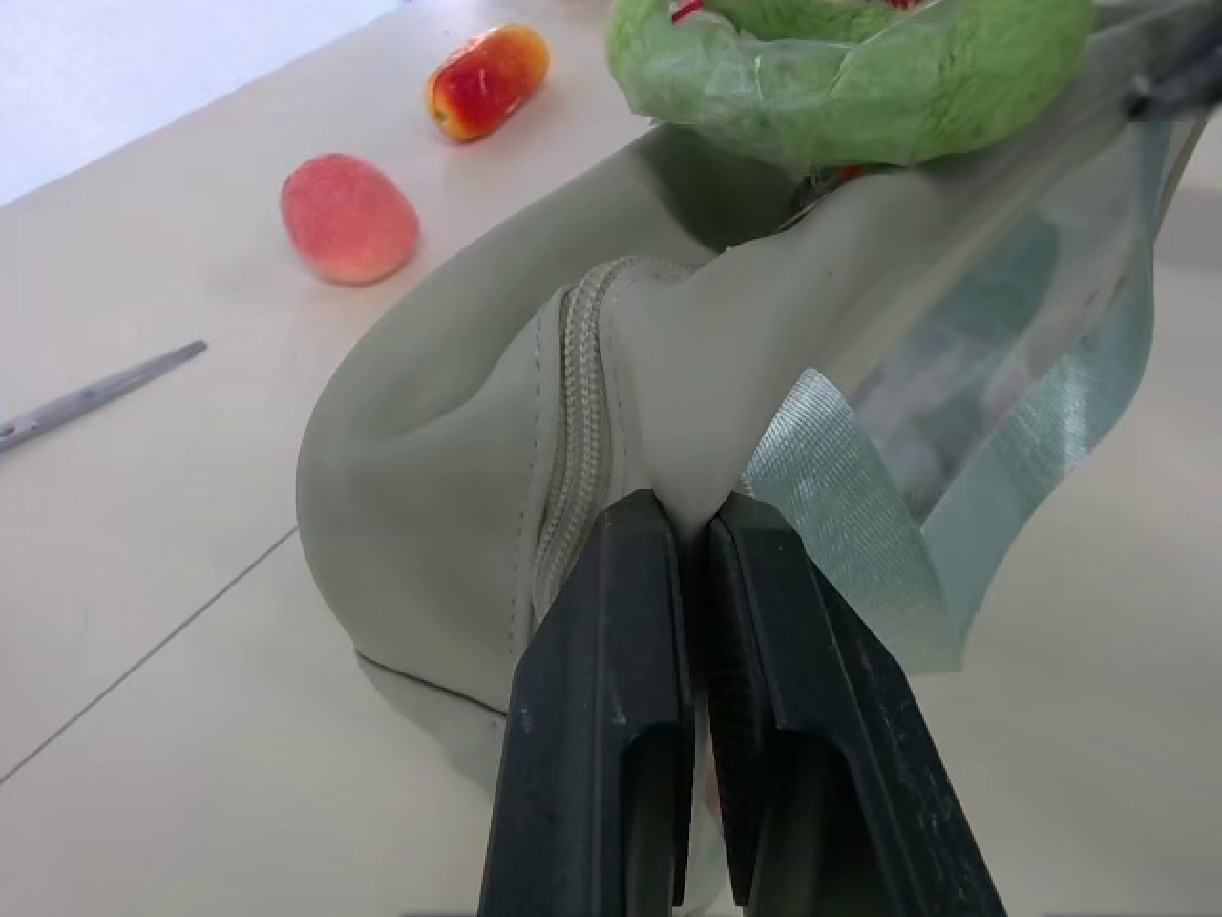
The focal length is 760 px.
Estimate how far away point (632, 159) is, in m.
0.142
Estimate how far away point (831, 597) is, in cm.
7.2
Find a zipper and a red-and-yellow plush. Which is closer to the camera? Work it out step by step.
Zipper: at (571, 438), depth ≈ 10.5 cm
Red-and-yellow plush: at (485, 75), depth ≈ 44.7 cm
Depths: 10.5 < 44.7
Answer: zipper
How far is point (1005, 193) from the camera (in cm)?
14.0
